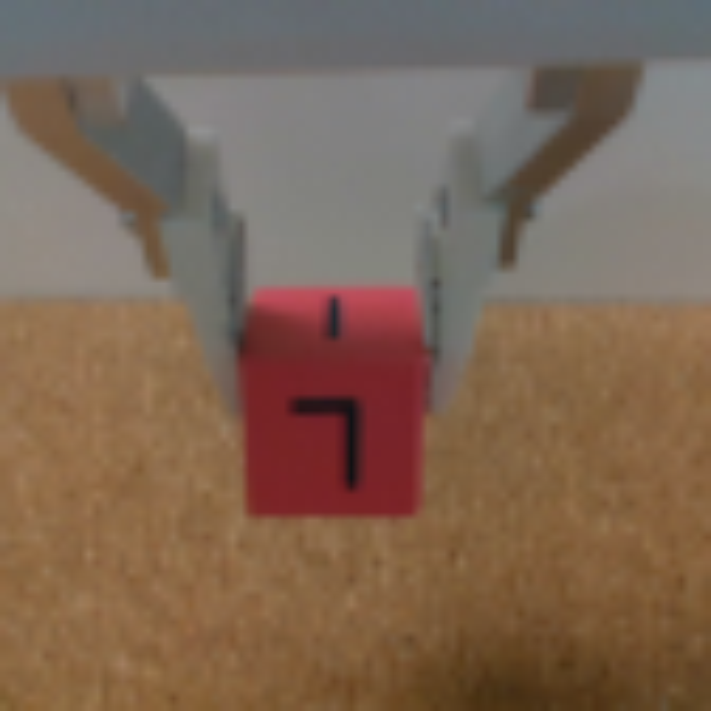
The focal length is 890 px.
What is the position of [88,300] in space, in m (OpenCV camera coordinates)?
(-0.123, -0.025, 0.400)

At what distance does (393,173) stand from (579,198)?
0.08 meters

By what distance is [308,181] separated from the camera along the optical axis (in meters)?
0.38

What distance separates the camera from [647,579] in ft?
0.97

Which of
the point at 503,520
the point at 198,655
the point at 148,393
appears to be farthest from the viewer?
the point at 148,393

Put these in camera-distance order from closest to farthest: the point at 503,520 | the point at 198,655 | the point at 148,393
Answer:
1. the point at 198,655
2. the point at 503,520
3. the point at 148,393

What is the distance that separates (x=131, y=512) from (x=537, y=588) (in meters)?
0.14

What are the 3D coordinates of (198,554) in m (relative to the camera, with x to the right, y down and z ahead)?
(-0.056, 0.067, 0.301)

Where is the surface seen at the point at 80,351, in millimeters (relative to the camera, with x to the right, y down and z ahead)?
(-120, -2, 380)

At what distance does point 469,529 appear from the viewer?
312 mm

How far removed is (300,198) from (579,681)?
22.3 cm

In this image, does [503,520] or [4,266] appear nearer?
[503,520]

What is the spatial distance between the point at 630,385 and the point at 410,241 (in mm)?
114

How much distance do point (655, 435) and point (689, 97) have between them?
13.2 centimetres

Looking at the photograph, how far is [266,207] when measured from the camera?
38.6 cm

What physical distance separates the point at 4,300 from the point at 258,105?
0.476 feet

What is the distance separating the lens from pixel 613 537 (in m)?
0.31

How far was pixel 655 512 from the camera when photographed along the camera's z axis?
12.60 inches

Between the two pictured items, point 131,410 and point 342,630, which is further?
point 131,410

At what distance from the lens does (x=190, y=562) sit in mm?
299

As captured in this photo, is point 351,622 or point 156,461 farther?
point 156,461

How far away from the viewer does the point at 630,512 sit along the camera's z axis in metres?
0.32

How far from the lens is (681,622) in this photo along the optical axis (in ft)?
0.93
